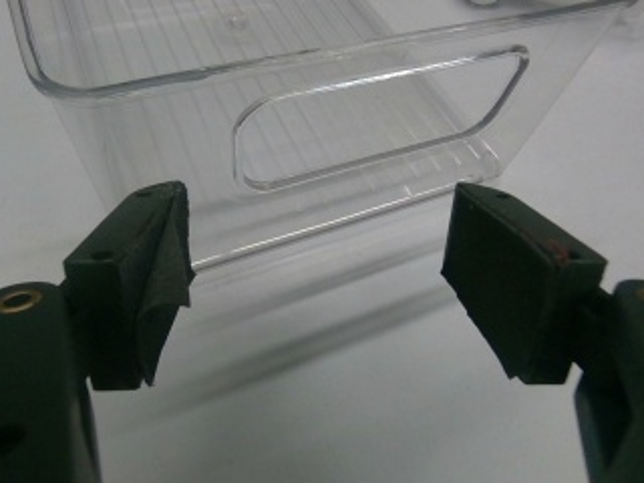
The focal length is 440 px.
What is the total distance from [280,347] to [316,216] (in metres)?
0.053

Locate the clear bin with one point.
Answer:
(304, 111)

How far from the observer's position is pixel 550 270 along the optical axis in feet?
0.253

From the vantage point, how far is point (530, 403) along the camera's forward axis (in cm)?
14.2

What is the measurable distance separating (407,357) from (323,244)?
49 millimetres

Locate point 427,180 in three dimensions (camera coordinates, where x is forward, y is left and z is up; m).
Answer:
(0.184, -0.044, 0.025)

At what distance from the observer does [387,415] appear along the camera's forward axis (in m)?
0.134

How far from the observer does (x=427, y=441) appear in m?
0.131

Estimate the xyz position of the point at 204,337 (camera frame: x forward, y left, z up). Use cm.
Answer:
(13.7, 3.8, -3.0)

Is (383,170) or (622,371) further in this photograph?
(383,170)

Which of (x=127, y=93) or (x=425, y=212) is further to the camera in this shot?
(x=425, y=212)

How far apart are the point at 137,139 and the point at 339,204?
0.304ft

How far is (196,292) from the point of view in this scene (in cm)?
14.4

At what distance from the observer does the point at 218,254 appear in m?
0.152

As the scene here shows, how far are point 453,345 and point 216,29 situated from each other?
0.611 feet

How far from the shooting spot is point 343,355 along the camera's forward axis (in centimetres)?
14.1

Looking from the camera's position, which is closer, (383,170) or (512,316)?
(512,316)

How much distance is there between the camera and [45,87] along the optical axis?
0.250 ft
